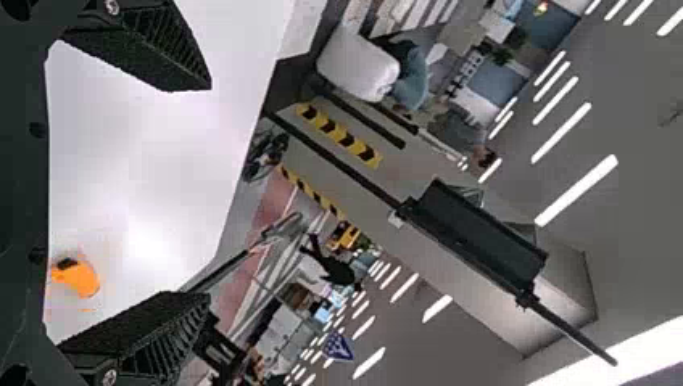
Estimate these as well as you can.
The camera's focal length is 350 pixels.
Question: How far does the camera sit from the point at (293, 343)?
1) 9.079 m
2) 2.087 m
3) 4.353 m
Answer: 1

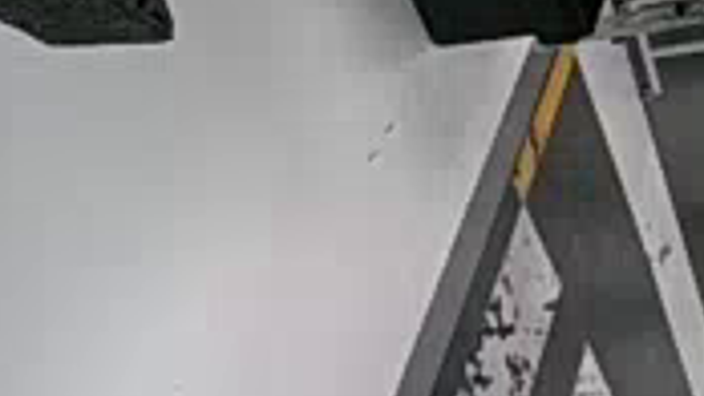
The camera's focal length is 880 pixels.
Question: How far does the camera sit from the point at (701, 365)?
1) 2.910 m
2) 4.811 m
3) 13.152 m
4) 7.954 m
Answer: 2

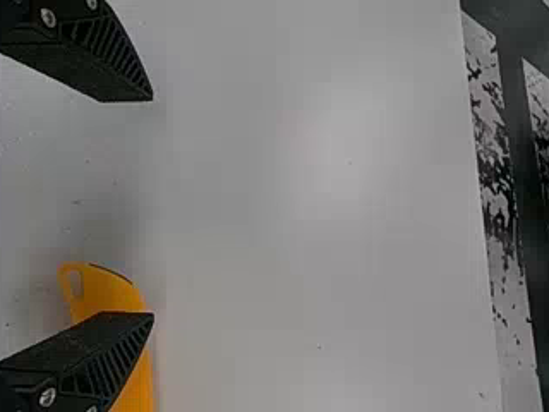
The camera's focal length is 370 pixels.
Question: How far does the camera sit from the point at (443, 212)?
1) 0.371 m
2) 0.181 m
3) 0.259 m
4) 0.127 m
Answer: 1

